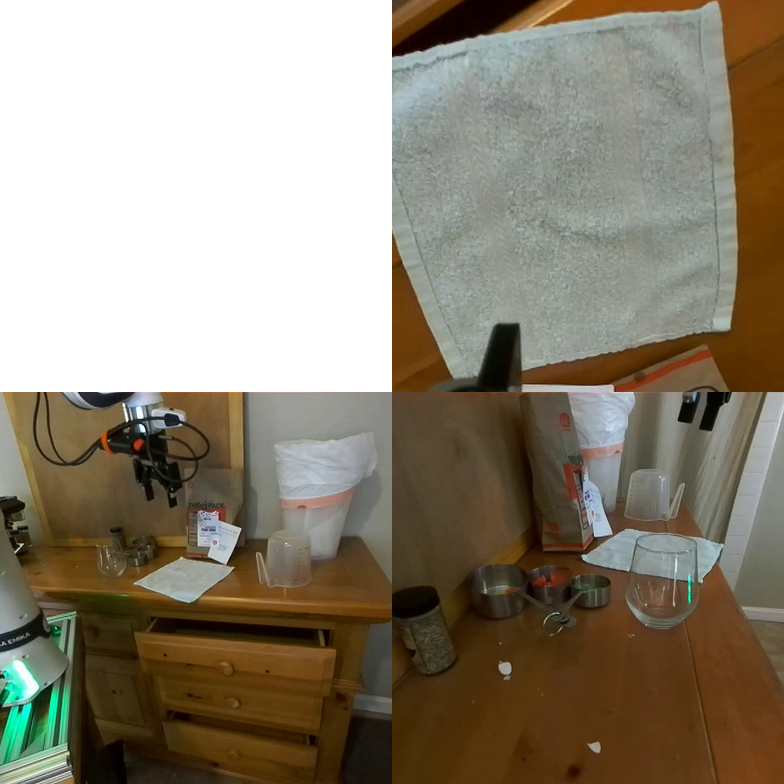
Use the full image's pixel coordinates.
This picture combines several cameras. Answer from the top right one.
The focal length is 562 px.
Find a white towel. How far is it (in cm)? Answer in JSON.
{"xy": [564, 188], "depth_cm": 37.2}
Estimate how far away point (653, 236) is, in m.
0.396
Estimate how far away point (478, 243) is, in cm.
38.3
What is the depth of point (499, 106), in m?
0.343
